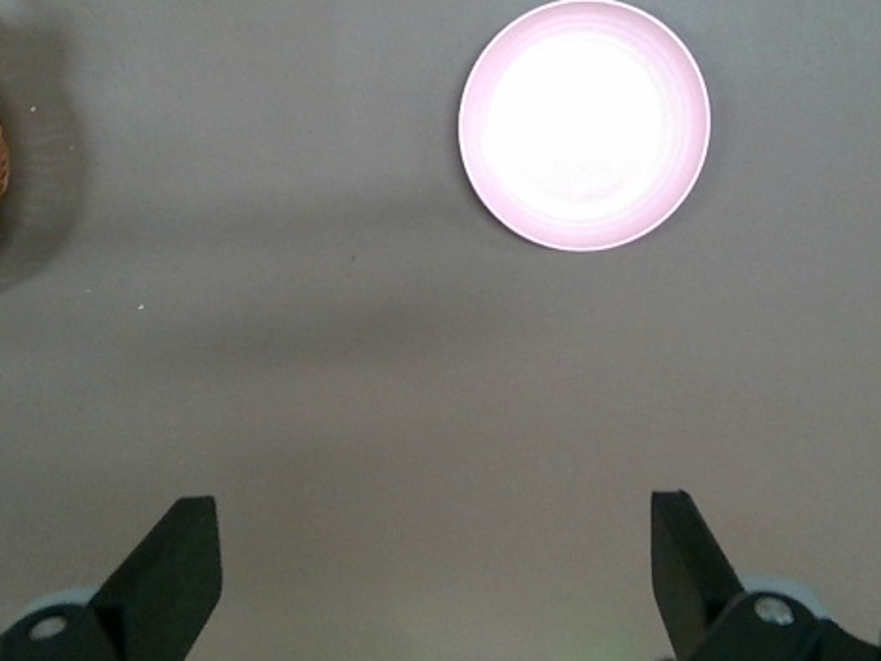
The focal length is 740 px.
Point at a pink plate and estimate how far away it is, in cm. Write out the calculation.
Pixel: (584, 124)
Edges: (494, 215), (675, 34)
Apparent size = sqrt((675 - 494)^2 + (215 - 34)^2) = 256 px
Real size: about 19.8 cm
Depth = focal length * real size / apparent size = 740 * 19.8 / 256 = 57.2 cm
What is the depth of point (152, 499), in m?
0.652
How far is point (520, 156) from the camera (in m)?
0.592
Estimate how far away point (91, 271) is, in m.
0.619
